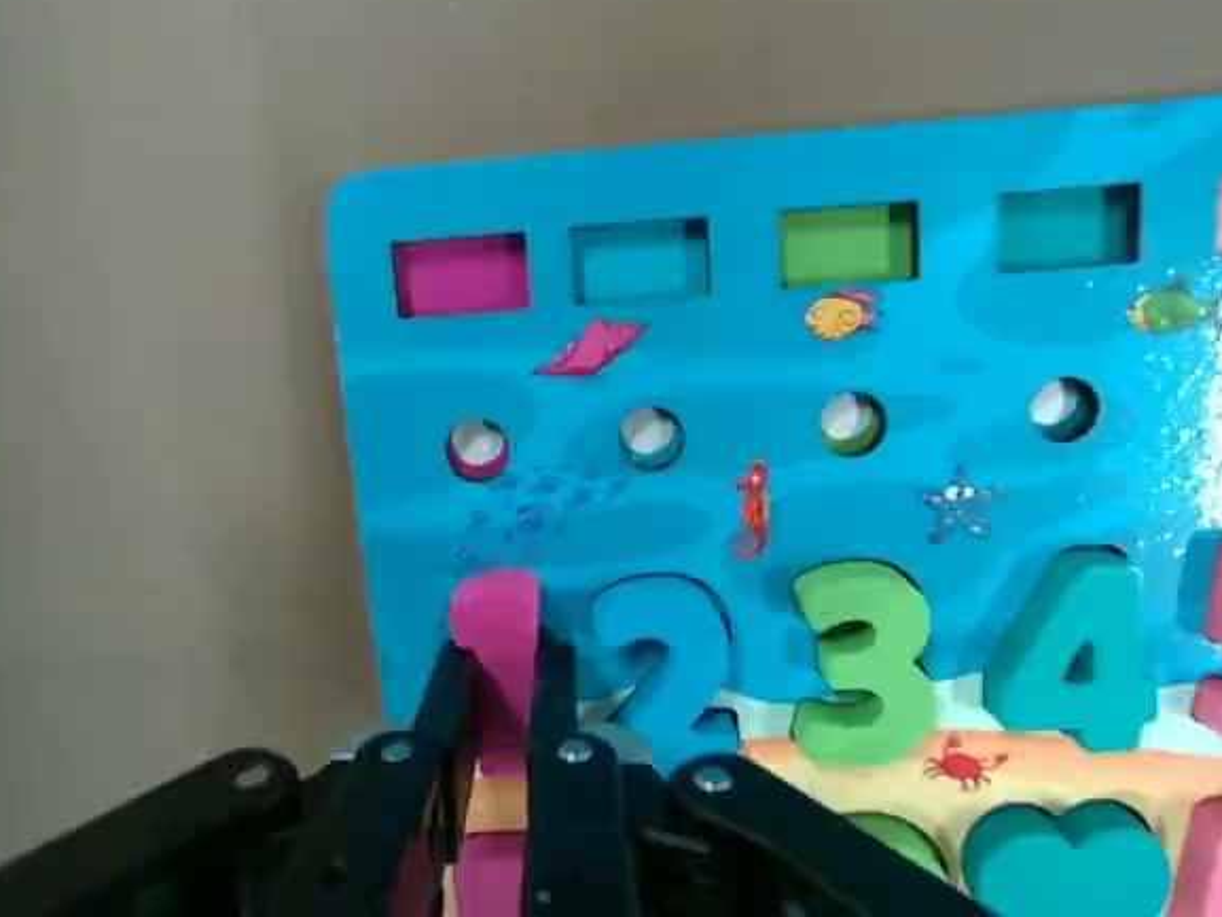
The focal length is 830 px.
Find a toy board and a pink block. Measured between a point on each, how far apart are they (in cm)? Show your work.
Toy board: pixel (839, 420), depth: about 16.6 cm
Pink block: pixel (496, 604), depth: about 16.1 cm
Offset across the image: about 7.8 cm
Depth offset = 16.6 - 16.1 = 0.5 cm
Straight-line distance = sqrt(offset across the image^2 + depth offset^2) = sqrt(7.8^2 + 0.5^2) = 7.8 cm
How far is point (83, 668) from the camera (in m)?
0.182
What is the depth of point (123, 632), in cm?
18.0
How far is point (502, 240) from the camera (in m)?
0.163
